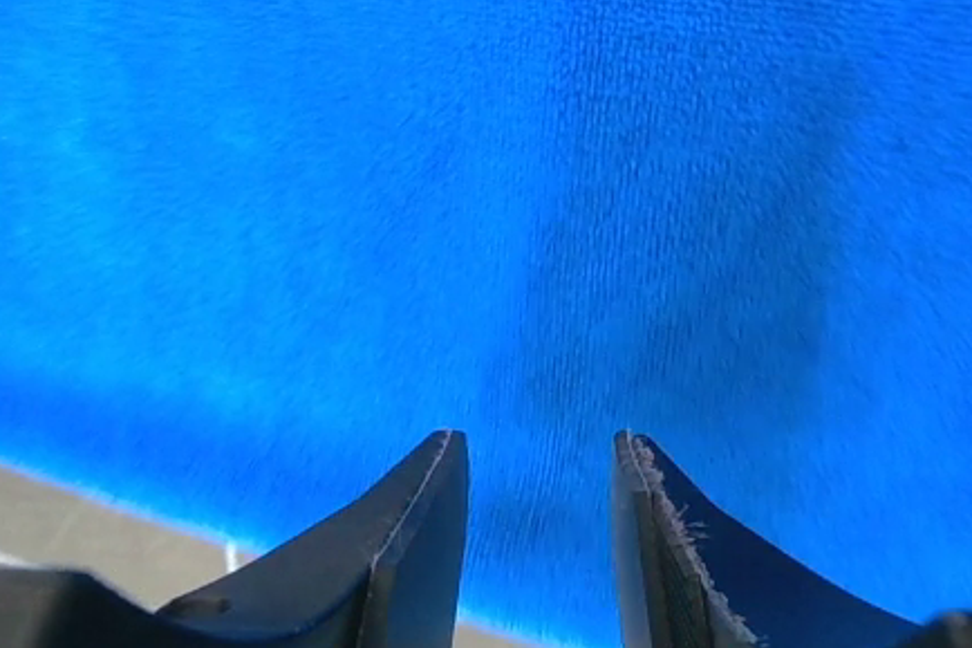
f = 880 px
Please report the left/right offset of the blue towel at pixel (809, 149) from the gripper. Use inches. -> 1.6 inches right
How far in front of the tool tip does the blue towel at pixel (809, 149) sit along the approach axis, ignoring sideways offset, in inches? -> roughly 0.9 inches
